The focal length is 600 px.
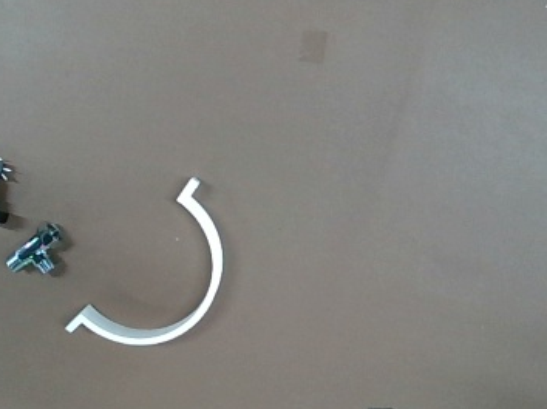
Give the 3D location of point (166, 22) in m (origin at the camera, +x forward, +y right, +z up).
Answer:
(0.555, -0.101, 0.171)

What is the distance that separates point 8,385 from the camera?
0.595 metres

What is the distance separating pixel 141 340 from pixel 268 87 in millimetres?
272

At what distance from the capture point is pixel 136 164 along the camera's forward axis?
0.570m

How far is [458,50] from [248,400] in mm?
392

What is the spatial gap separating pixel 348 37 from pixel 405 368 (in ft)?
1.058

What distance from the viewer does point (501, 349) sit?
59.5 cm

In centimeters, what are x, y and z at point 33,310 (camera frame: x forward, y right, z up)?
(58.6, -24.2, -10.7)

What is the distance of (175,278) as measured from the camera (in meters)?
0.583

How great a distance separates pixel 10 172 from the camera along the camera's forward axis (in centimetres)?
56.9

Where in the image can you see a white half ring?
(215, 260)

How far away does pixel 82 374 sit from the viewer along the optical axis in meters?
0.594

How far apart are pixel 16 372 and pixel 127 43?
34.9 cm

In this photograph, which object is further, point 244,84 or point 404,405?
point 404,405

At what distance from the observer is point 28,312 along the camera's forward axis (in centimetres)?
58.6

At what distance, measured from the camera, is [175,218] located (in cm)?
57.7
